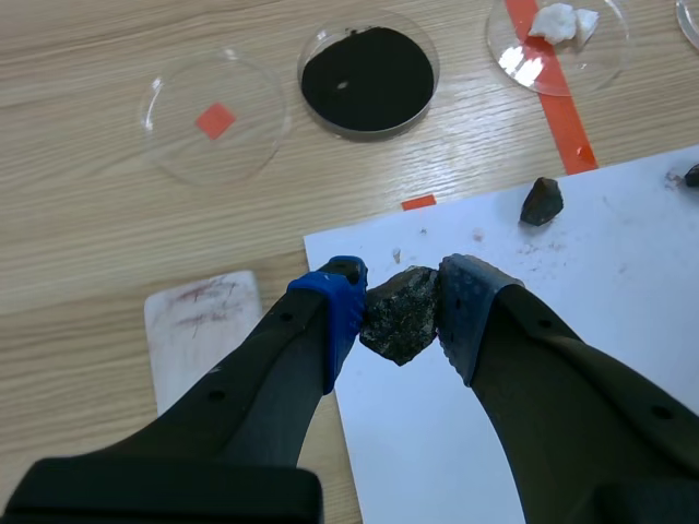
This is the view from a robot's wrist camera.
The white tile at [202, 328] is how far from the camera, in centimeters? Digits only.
23.5

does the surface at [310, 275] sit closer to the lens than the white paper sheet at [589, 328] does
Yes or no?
Yes.

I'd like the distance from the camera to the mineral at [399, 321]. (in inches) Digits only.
5.5

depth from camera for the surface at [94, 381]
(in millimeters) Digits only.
242

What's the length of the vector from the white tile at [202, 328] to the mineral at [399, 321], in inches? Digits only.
5.4

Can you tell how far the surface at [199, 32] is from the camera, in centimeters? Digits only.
29.5

